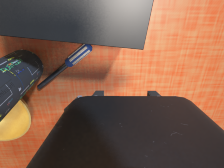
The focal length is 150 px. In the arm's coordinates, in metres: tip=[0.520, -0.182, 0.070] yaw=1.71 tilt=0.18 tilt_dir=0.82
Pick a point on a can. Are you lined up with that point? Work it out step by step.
Can: pixel (17, 77)
Spot straight below the gripper: (115, 65)
Gap right in the image ≈ -0.121 m
Gap up in the image ≈ 0.017 m (measured parallel to the ground, though from here the point appears below the landing spot)
Image right, in the arm's axes = (cos(yaw), sin(yaw)) = (cos(1.71), sin(1.71)) = (-0.139, 0.990)
Image up, in the arm's axes = (-sin(yaw), cos(yaw)) = (-0.990, -0.139)
Move = gap right * image right + gap up * image up = -0.121 * (-0.139, 0.990) + 0.017 * (-0.990, -0.139) = (0.000, -0.122) m
New position = tip + move = (0.520, -0.182) + (0.000, -0.122) = (0.520, -0.304) m
Length of the move = sqrt(0.000^2 + (-0.122)^2) = 0.122 m
Lined up (within 0.02 m)? 0.122 >= 0.02, so no
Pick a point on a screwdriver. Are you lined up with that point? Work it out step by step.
Screwdriver: pixel (68, 63)
Spot straight below the gripper: (115, 65)
Gap right in the image ≈ -0.075 m
Gap up in the image ≈ 0.012 m
Image right, in the arm's axes = (cos(yaw), sin(yaw)) = (cos(1.71), sin(1.71)) = (-0.139, 0.990)
Image up, in the arm's axes = (-sin(yaw), cos(yaw)) = (-0.990, -0.139)
Move = gap right * image right + gap up * image up = -0.075 * (-0.139, 0.990) + 0.012 * (-0.990, -0.139) = (-0.001, -0.076) m
New position = tip + move = (0.520, -0.182) + (-0.001, -0.076) = (0.519, -0.258) m
Length of the move = sqrt((-0.001)^2 + (-0.076)^2) = 0.076 m
Lined up (within 0.02 m)? 0.076 >= 0.02, so no
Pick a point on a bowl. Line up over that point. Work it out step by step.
Bowl: pixel (16, 122)
Spot straight below the gripper: (115, 65)
Gap right in the image ≈ -0.190 m
Gap up in the image ≈ -0.102 m
Image right, in the arm's axes = (cos(yaw), sin(yaw)) = (cos(1.71), sin(1.71)) = (-0.139, 0.990)
Image up, in the arm's axes = (-sin(yaw), cos(yaw)) = (-0.990, -0.139)
Move = gap right * image right + gap up * image up = -0.190 * (-0.139, 0.990) + (-0.102) * (-0.990, -0.139) = (0.127, -0.174) m
New position = tip + move = (0.520, -0.182) + (0.127, -0.174) = (0.647, -0.356) m
Length of the move = sqrt(0.127^2 + (-0.174)^2) = 0.215 m
Lined up to begin with (within 0.02 m)? 0.215 >= 0.02, so no
